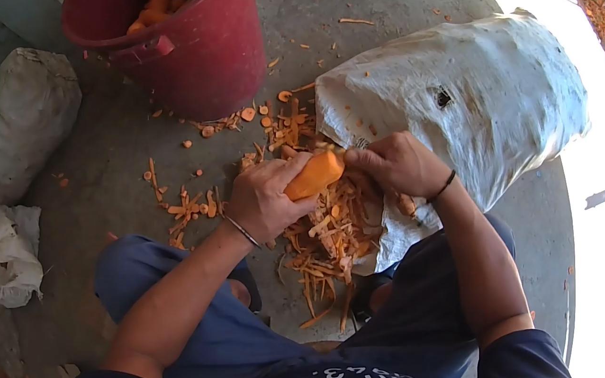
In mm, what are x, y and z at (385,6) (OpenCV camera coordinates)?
(316, -682, 904)

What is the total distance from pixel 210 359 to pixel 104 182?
2.534 ft

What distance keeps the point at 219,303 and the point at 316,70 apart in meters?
0.726

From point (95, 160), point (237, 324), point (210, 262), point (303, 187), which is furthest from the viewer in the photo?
point (95, 160)

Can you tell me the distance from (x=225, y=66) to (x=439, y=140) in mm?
528

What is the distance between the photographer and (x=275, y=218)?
1.176 ft

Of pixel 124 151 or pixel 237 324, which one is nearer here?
pixel 237 324

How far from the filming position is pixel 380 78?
0.676 meters

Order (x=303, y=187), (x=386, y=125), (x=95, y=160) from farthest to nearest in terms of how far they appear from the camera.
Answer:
(x=95, y=160), (x=386, y=125), (x=303, y=187)

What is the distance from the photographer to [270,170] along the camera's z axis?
0.360 m

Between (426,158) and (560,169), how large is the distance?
3.431 feet

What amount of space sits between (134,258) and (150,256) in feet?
0.077

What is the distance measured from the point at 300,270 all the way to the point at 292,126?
416mm

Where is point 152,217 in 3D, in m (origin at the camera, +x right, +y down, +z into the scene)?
(-0.467, 0.090, 0.821)

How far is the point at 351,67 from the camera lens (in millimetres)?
729

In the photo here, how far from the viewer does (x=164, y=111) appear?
2.794ft

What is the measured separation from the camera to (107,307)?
34.2 centimetres

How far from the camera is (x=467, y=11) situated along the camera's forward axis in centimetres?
93.6

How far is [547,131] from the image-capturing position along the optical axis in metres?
0.541

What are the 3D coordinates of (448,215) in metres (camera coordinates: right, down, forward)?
(0.183, 0.033, 0.334)

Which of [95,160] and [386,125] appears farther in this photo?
[95,160]

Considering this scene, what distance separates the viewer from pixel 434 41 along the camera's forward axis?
2.063 ft

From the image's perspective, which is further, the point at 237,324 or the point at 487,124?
the point at 487,124
